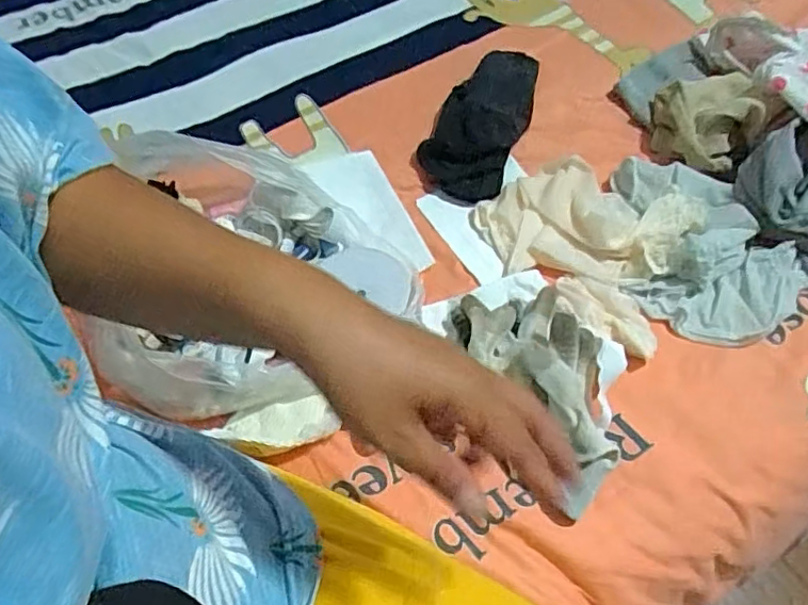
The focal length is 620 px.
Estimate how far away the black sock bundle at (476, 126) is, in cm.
72.4
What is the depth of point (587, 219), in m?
0.64
